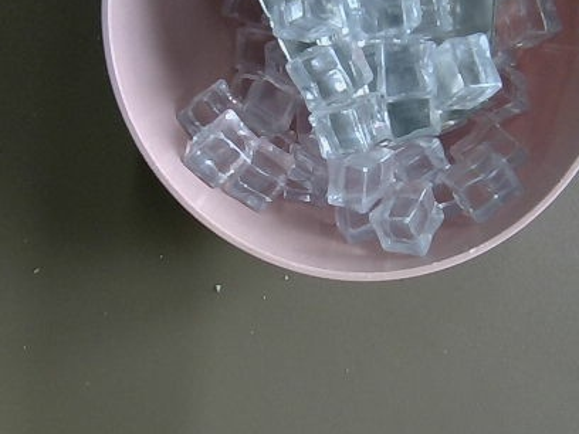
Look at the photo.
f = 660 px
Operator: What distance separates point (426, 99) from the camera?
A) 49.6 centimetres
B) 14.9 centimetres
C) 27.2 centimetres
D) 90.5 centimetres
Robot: C) 27.2 centimetres
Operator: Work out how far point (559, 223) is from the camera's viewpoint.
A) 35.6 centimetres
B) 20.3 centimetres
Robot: A) 35.6 centimetres
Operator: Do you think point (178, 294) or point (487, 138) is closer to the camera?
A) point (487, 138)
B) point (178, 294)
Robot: A) point (487, 138)
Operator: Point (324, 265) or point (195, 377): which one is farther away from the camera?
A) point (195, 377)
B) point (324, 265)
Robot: A) point (195, 377)
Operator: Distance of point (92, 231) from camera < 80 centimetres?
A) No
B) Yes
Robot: B) Yes
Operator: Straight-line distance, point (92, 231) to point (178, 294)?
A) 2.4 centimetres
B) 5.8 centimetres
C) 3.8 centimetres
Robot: B) 5.8 centimetres
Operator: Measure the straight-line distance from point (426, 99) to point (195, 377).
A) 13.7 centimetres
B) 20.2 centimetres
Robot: B) 20.2 centimetres
